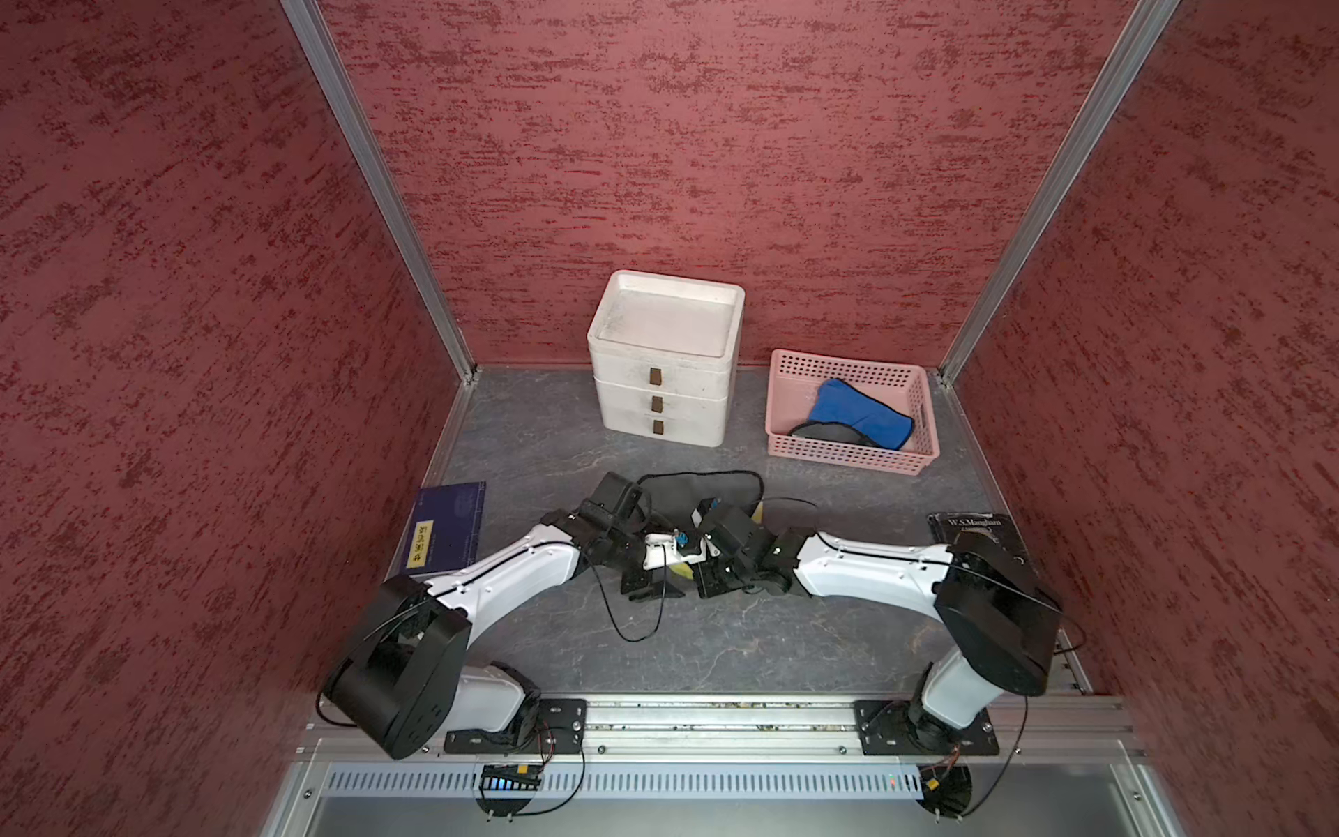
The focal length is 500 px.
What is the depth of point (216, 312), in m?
0.602
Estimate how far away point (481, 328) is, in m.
1.186
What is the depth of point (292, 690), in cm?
72.5
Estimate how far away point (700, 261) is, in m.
1.039
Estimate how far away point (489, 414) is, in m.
1.158
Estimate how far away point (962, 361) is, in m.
1.224
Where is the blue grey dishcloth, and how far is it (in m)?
(841, 411), 1.141 m
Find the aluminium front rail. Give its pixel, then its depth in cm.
(620, 729), 76.7 cm
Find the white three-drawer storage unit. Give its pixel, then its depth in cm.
(664, 347), 92.7 cm
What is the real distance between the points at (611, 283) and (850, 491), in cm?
63.9
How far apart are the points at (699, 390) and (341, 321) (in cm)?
61.0
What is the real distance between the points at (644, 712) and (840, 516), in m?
0.497
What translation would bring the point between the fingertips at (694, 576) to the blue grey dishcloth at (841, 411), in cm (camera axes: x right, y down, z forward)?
33.7, -28.4, 27.5
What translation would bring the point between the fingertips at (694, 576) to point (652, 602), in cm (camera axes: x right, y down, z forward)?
-7.3, 5.0, 1.3
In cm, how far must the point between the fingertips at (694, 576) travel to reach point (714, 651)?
12.2
